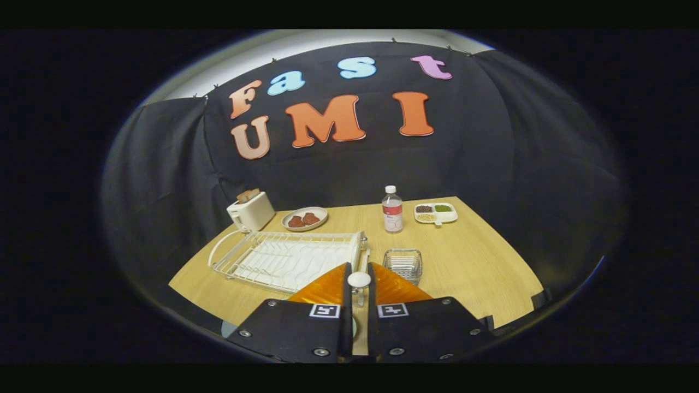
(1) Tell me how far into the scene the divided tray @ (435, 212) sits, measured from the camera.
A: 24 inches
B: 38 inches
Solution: A
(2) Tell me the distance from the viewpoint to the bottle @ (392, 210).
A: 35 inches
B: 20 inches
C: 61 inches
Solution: B
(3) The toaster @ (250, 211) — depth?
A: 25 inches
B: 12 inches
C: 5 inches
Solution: A
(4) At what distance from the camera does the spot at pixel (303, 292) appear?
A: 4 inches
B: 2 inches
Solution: A
